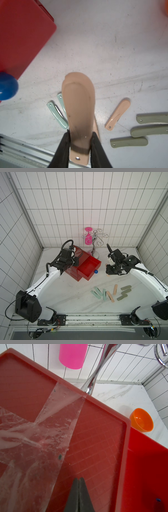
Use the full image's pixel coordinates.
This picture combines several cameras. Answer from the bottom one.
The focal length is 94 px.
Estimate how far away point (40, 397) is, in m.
0.118
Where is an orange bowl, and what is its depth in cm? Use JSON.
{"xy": [141, 420], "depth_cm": 46.8}
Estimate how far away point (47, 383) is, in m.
0.129
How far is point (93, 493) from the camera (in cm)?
9.3
